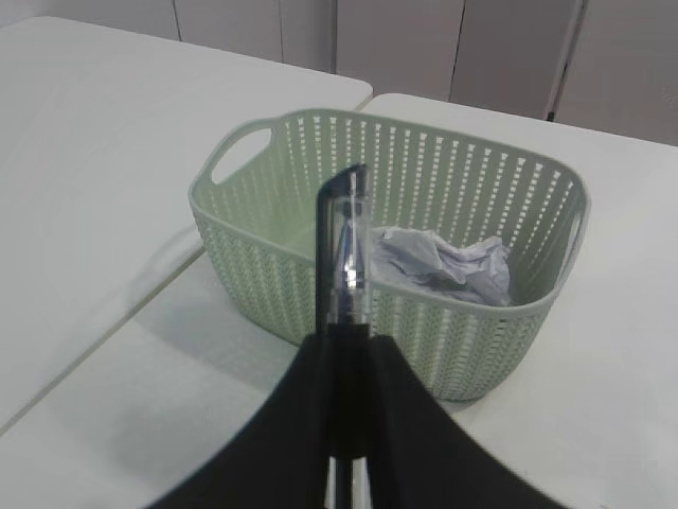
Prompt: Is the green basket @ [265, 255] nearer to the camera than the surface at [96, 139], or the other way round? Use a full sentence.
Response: In the depth comparison of the surface at [96, 139] and the green basket @ [265, 255], the closer one is the green basket @ [265, 255].

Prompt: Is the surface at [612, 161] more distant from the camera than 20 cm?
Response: yes

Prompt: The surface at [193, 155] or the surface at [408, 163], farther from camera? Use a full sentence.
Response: Of the surface at [193, 155] and the surface at [408, 163], the more distant from the viewpoint is the surface at [193, 155].

